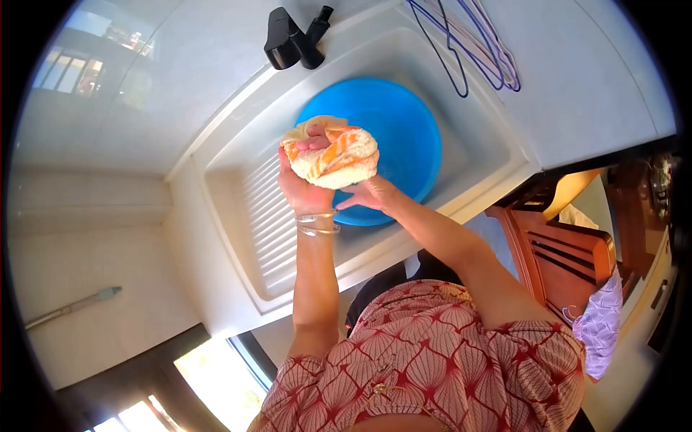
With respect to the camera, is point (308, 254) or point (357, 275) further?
point (357, 275)

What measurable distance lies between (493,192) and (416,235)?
0.635 ft

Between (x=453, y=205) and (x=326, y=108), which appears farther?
(x=326, y=108)

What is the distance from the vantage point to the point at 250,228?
0.571m

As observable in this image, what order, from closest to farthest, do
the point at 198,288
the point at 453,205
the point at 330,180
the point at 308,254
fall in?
the point at 330,180 < the point at 308,254 < the point at 453,205 < the point at 198,288

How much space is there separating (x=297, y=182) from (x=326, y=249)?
0.102m

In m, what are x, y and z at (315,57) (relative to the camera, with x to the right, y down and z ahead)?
(-0.073, -0.364, 0.411)

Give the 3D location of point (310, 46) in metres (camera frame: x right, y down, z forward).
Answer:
(-0.080, -0.374, 0.382)

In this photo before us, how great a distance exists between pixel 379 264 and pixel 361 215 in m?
0.128

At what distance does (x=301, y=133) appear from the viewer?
0.294 meters

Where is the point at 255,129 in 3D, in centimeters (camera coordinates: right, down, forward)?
(-24.3, -22.8, 52.4)

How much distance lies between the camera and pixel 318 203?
0.288 meters

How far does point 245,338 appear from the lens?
0.677m

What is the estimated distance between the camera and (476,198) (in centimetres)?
38.9

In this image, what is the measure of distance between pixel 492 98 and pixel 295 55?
0.411 metres

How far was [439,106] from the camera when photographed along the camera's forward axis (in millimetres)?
530

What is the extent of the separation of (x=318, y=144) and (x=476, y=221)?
3.503 ft

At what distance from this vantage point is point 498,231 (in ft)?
3.219

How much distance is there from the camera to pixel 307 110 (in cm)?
56.0

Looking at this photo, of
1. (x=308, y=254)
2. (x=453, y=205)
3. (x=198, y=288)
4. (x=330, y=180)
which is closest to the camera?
(x=330, y=180)

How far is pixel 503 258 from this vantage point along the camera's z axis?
40.81 inches

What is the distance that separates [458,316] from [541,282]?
88.0 cm

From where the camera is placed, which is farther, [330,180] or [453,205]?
[453,205]
